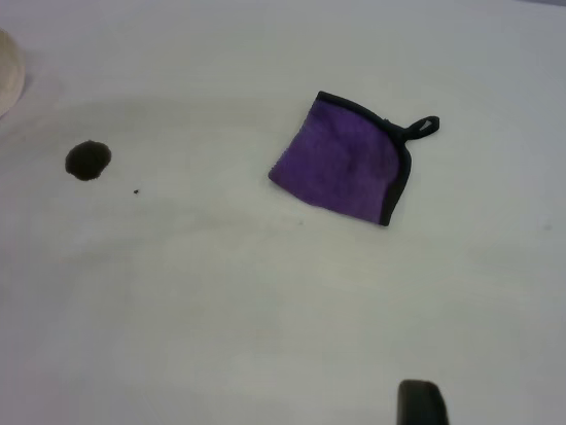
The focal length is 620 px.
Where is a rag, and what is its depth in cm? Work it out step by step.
Position in the image: (343, 170)
Opposite edges: (302, 123), (408, 179)
Span in pixels = √((408 − 302)² + (179 − 123)²) = 120 px
True span ≈ 11.5 cm
Depth = focal length × true span / span in pixels = 620 × 11.5 / 120 = 59.4 cm
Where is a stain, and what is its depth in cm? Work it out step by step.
Position in the image: (86, 160)
Opposite edges: (74, 176), (100, 142)
Span in pixels = √((100 − 74)² + (176 − 142)²) = 43 px
True span ≈ 4.3 cm
Depth = focal length × true span / span in pixels = 620 × 4.3 / 43 = 62.0 cm
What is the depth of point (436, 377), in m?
0.491
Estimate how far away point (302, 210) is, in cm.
56.7
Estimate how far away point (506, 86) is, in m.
0.651
